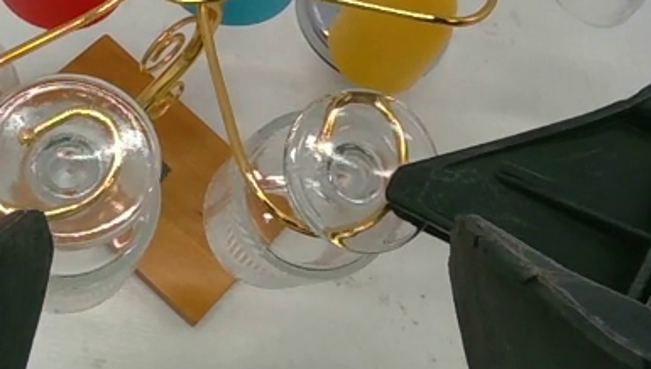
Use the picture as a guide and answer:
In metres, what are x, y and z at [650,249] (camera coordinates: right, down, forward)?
(0.092, 0.018, 0.217)

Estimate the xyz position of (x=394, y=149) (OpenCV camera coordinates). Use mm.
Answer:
(24, -12, 256)

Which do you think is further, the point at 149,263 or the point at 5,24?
the point at 5,24

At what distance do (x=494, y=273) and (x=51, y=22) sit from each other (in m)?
0.334

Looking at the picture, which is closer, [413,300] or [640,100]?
[640,100]

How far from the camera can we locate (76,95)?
22.6cm

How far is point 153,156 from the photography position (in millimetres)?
230

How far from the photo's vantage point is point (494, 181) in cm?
23.6

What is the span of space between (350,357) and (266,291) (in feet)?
0.269

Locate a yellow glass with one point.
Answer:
[382, 55]

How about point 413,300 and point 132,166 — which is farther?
point 413,300

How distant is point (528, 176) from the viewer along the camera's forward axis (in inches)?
9.19

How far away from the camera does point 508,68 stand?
704 millimetres

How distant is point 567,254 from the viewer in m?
0.229

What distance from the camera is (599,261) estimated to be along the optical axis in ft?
0.746

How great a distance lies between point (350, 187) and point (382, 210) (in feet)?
0.044

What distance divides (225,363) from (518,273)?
1.514ft

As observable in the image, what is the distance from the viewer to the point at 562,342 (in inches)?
3.73
